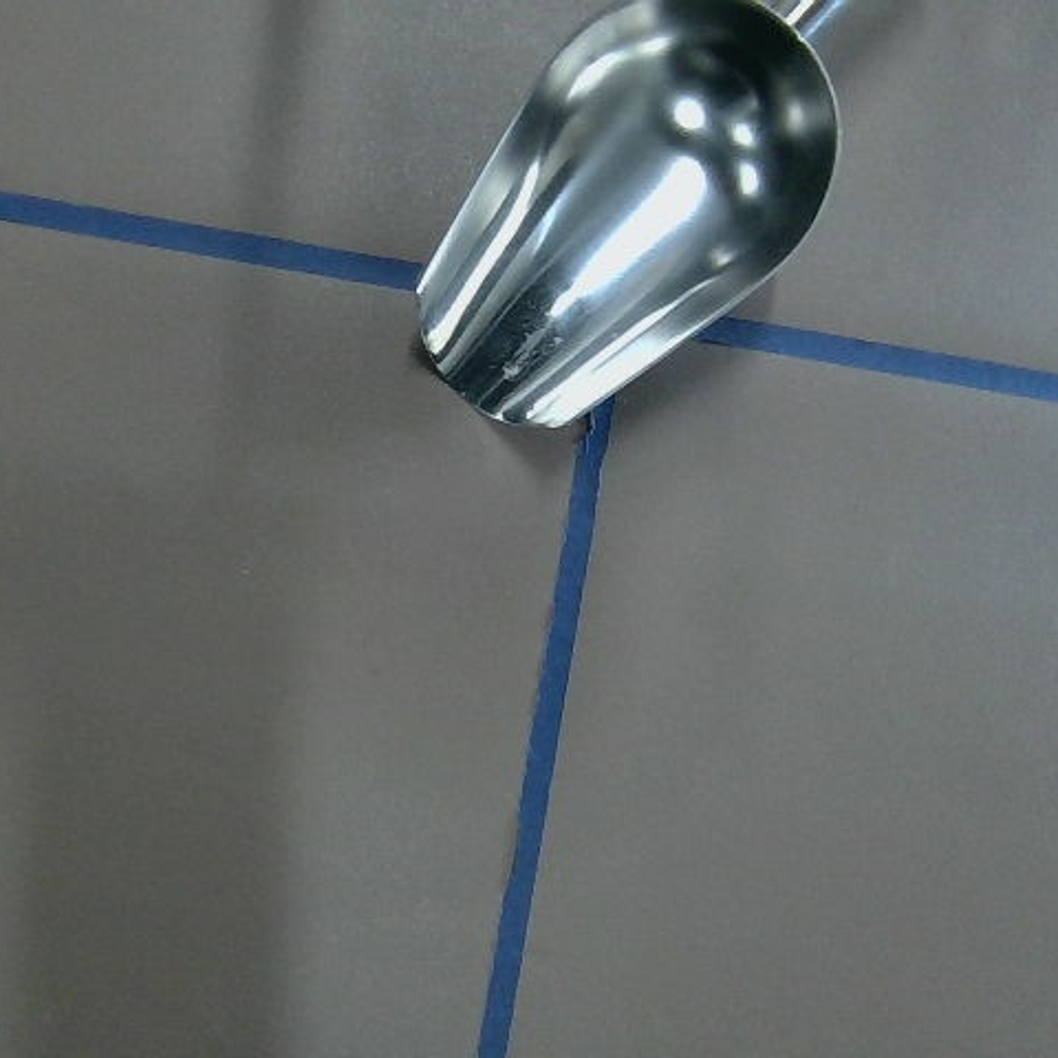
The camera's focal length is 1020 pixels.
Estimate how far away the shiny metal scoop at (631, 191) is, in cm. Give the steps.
Real size ~ 9.5 cm
Opposite edges: (516, 120), (765, 275)
Size in pixels = sqrt((765 - 516)**2 + (275 - 120)**2) = 293 px
Distance = focal length * real size / size in pixels = 1020 * 9.5 / 293 = 33.1 cm
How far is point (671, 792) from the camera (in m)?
0.364
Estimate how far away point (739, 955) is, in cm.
36.5
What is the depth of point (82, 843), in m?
0.358
